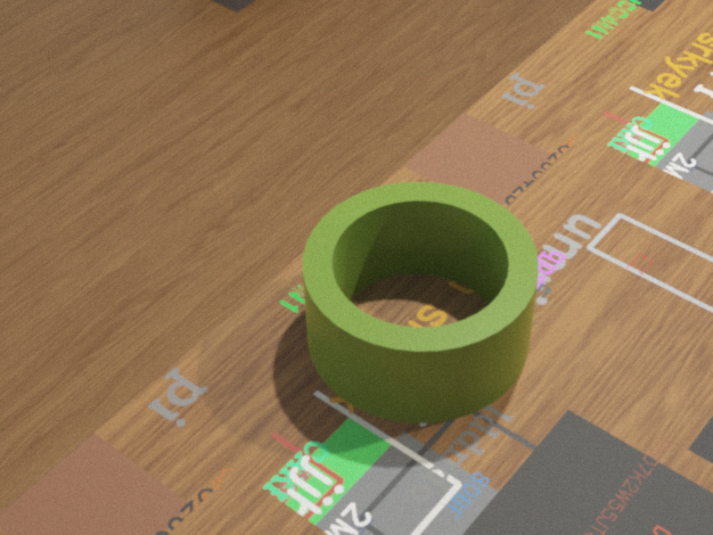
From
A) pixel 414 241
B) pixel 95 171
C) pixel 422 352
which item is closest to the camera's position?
pixel 422 352

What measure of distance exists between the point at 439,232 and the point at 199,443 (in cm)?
14.6

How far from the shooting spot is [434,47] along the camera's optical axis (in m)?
2.17

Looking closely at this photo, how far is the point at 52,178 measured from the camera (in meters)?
1.94

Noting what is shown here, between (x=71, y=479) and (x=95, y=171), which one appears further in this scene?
(x=95, y=171)

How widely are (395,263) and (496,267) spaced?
54 millimetres

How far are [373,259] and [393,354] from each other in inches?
3.41

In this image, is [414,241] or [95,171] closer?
[414,241]

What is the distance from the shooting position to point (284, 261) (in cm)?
179.6

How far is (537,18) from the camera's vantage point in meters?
2.22

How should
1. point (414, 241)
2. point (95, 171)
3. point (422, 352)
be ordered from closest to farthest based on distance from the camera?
1. point (422, 352)
2. point (414, 241)
3. point (95, 171)

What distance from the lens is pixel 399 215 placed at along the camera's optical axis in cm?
54.4

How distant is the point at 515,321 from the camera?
49.0 cm

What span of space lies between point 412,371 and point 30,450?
118.5 cm

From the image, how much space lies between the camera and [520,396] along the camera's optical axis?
1.708ft

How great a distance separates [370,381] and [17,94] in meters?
1.74

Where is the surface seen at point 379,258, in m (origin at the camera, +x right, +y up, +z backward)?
(0.011, 0.004, -0.559)

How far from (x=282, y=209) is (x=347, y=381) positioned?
4.520 ft

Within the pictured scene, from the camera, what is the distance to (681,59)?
68.7 centimetres

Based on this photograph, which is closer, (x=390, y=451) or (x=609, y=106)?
(x=390, y=451)

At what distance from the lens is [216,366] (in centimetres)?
53.5

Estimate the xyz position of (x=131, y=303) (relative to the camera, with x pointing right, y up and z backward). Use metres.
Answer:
(-0.329, -0.053, -1.743)

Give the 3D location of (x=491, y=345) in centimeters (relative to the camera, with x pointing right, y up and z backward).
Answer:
(5.5, -3.2, -48.7)
